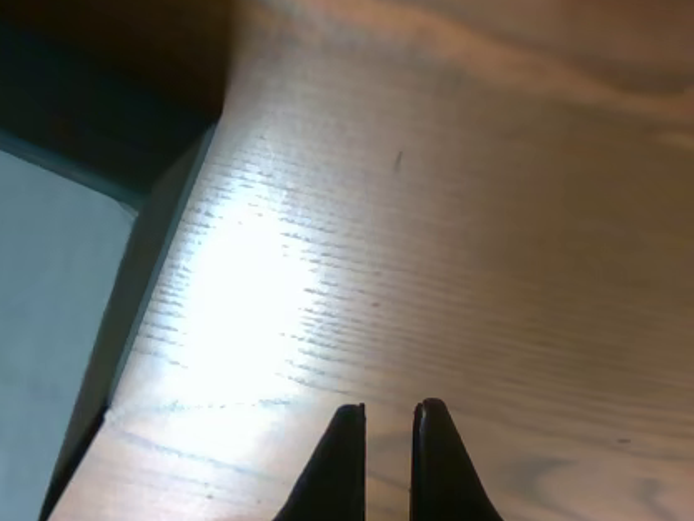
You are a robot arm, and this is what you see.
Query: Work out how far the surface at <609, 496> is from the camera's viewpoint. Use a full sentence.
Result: The camera is separated from the surface at <609, 496> by 31.7 cm.
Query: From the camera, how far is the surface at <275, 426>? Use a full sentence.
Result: The range from the camera to the surface at <275, 426> is 30.0 cm.
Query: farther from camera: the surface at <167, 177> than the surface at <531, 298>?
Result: no
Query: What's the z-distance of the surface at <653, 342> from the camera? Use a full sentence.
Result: Measured from the camera, the surface at <653, 342> is 26.3 cm away.
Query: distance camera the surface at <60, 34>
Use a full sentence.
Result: The range from the camera to the surface at <60, 34> is 20.5 cm.
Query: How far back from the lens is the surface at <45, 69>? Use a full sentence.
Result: The photo places the surface at <45, 69> at a depth of 18.5 cm.
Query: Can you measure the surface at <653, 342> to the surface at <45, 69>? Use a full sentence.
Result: The distance of the surface at <653, 342> from the surface at <45, 69> is about 28.7 cm.
